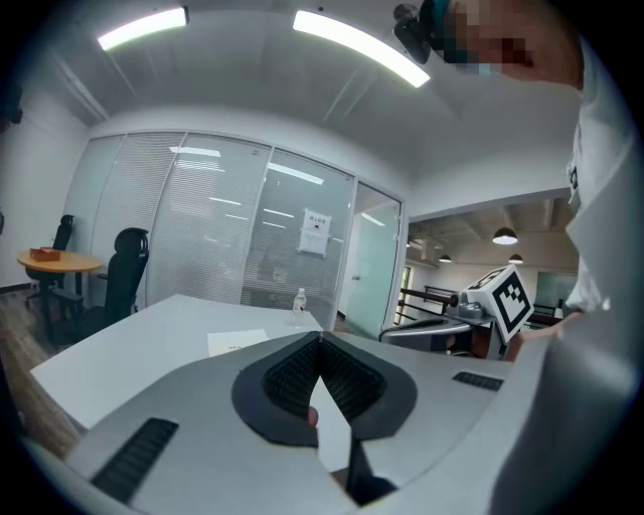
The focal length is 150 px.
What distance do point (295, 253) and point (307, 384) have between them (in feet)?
5.101

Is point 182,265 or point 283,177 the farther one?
point 283,177

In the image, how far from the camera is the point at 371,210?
2.533 m

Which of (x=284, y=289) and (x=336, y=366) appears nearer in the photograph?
(x=336, y=366)

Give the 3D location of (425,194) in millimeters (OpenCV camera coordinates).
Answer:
(1657, -998, 1992)

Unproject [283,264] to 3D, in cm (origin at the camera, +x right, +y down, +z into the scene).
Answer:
(-38.0, 6.3, 156.7)

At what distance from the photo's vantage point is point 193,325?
538 mm

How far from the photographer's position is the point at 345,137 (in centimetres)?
182.1

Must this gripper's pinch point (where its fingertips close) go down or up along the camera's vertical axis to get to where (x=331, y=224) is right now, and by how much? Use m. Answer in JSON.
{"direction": "up", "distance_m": 0.448}

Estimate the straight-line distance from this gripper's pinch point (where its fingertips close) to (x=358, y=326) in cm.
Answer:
266.8

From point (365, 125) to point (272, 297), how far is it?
9.453 feet

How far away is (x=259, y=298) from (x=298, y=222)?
2.971 feet

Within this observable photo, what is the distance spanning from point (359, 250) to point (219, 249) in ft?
7.202

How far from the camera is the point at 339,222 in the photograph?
5.892 ft

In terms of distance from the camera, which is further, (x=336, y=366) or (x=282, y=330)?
(x=282, y=330)

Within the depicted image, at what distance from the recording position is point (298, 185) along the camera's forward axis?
63.32 inches

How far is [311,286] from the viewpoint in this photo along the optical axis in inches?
66.17

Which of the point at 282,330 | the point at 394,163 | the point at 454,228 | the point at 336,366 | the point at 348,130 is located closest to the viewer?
the point at 336,366

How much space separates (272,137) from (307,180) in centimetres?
71.6

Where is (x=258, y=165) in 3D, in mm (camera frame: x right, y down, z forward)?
(-674, -1023, 1450)

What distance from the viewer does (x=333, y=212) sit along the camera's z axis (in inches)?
69.42

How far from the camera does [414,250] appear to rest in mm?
3833

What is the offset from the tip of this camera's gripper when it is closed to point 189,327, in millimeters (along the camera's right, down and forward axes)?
(-577, 252, 400)

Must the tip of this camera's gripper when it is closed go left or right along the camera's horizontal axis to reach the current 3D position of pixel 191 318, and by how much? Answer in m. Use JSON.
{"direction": "left", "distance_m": 0.638}

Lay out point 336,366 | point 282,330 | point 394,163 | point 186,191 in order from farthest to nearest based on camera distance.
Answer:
point 394,163 > point 186,191 > point 282,330 > point 336,366

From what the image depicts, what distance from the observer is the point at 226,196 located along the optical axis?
1.354 meters

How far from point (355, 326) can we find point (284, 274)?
5.609ft
